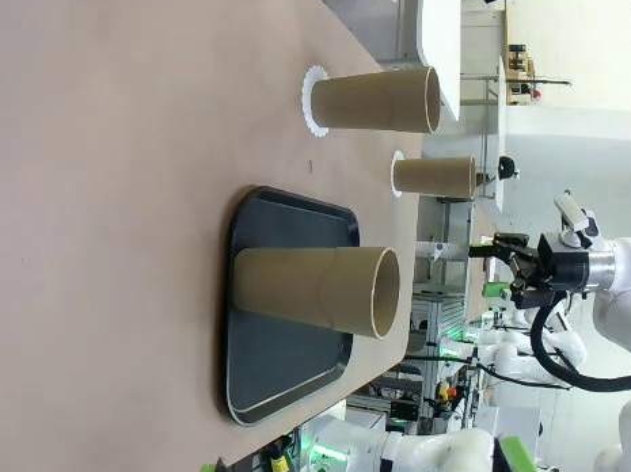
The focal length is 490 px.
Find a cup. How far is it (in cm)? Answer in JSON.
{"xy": [343, 289], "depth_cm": 42.7}
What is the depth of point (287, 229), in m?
0.585
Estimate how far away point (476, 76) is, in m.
3.744
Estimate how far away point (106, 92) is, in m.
0.310
